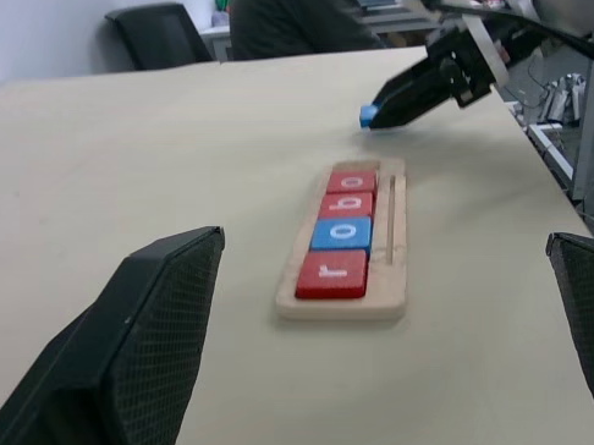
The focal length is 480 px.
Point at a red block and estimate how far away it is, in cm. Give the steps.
Location: (331, 274)
Endpoints: (300, 275), (366, 275)
Apparent size = 366 - 300 = 66 px
Actual size ≈ 2.9 cm
Distance from the camera = focal length * actual size / apparent size = 480 * 2.9 / 66 = 21.1 cm
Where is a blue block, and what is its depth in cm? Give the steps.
Location: (345, 232)
Endpoints: (314, 232), (370, 235)
Apparent size = sqrt((370 - 314)^2 + (235 - 232)^2) = 56 px
Actual size ≈ 2.9 cm
Distance from the camera = focal length * actual size / apparent size = 480 * 2.9 / 56 = 24.9 cm
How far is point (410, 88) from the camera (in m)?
0.361
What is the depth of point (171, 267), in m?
0.075
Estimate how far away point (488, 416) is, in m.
0.150
